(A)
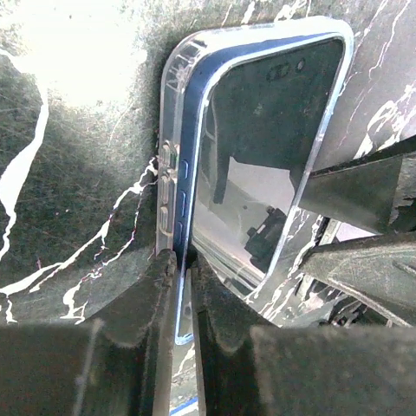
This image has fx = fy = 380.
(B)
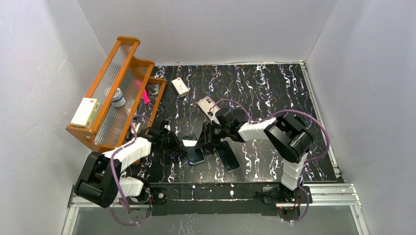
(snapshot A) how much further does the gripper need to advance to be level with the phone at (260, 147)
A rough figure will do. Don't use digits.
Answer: two centimetres
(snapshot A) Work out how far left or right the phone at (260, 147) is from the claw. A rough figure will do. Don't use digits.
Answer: right by three centimetres
